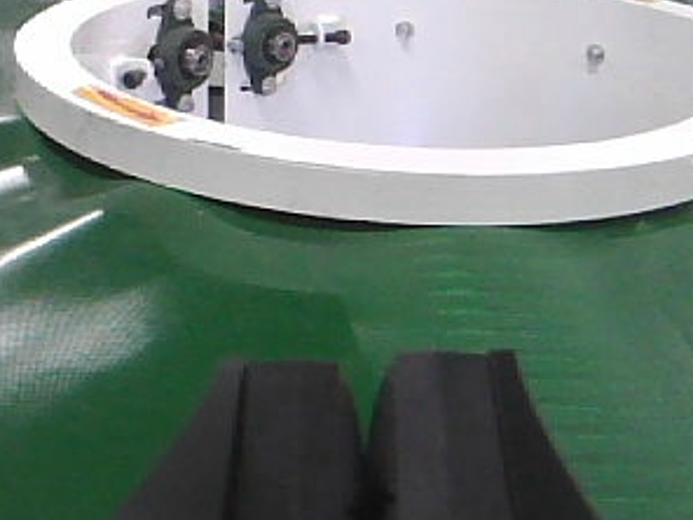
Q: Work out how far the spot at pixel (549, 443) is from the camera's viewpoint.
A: 11.1 centimeters
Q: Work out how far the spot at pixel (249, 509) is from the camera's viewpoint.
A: 9.9 centimeters
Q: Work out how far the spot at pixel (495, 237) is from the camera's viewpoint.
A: 61.1 centimeters
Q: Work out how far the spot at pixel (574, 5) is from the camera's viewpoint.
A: 108.8 centimeters
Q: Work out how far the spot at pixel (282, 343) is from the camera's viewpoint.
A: 50.4 centimeters
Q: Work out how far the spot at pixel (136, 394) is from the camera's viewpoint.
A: 45.9 centimeters
